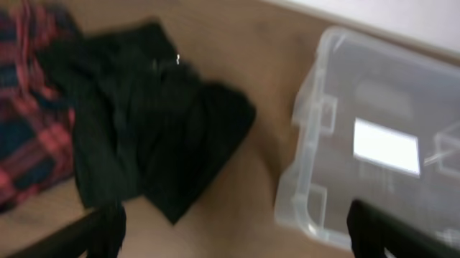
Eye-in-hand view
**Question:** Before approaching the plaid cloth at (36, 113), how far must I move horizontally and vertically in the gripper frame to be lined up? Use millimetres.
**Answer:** 264 mm to the left and 46 mm down

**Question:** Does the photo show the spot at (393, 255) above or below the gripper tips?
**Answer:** below

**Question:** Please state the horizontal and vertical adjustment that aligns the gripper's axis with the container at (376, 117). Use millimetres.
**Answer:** 265 mm to the right and 95 mm down

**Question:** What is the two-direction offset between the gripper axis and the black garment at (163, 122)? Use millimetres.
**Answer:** 89 mm to the left and 54 mm down

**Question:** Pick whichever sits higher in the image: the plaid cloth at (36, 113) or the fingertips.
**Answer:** the plaid cloth at (36, 113)

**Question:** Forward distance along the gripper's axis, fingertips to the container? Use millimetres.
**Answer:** 323 mm

